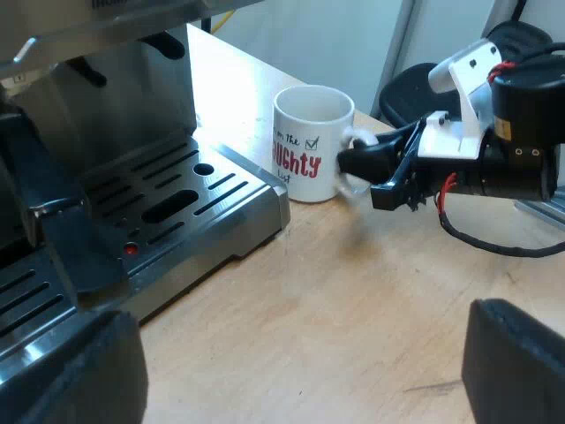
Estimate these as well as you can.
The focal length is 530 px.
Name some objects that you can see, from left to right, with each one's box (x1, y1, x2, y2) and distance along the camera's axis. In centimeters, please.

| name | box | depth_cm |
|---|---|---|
| silver espresso machine | [0, 0, 290, 386] | 44.0 |
| black chair | [379, 20, 552, 128] | 116.1 |

